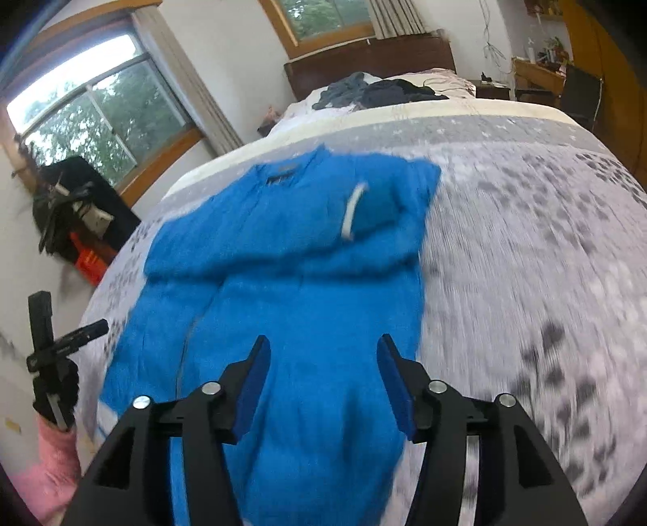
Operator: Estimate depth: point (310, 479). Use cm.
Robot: 13.0 cm
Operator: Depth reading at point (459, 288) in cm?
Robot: 19.5 cm
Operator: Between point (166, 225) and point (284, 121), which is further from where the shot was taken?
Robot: point (284, 121)
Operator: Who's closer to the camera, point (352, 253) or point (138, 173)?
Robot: point (352, 253)
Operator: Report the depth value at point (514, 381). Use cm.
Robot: 13.1 cm
